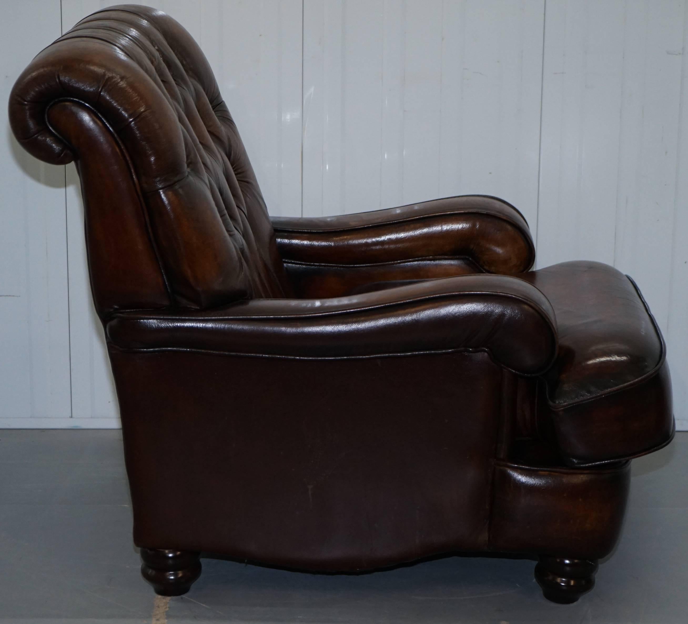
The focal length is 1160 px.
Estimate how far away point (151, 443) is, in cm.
179.4
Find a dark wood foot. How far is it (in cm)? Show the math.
Location: (565, 578)
Endpoints: (535, 579), (594, 576)
Size in the image = sqrt((594 - 535)^2 + (579 - 576)^2) = 59 px
Physical size: about 9.3 cm
Depth = focal length * physical size / size in the image = 1160 * 9.3 / 59 = 182.8 cm
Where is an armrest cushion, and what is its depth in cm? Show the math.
Location: (364, 322)
Endpoints: (106, 329), (554, 319)
Size in the image = sqrt((554 - 106)^2 + (329 - 319)^2) = 448 px
Physical size: about 65.1 cm
Depth = focal length * physical size / size in the image = 1160 * 65.1 / 448 = 168.6 cm
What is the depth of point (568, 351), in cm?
174.6
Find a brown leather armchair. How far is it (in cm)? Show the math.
Location: (332, 342)
Endpoints: (9, 116), (616, 535)
Size in the image = sqrt((616 - 9)^2 + (535 - 116)^2) = 738 px
Physical size: about 111.6 cm
Depth = focal length * physical size / size in the image = 1160 * 111.6 / 738 = 175.4 cm
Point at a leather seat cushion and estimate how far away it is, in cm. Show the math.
Location: (603, 366)
Endpoints: (584, 261), (621, 458)
Size in the image = sqrt((621 - 584)^2 + (458 - 261)^2) = 200 px
Physical size: about 29.7 cm
Depth = focal length * physical size / size in the image = 1160 * 29.7 / 200 = 172.3 cm
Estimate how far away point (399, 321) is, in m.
1.675
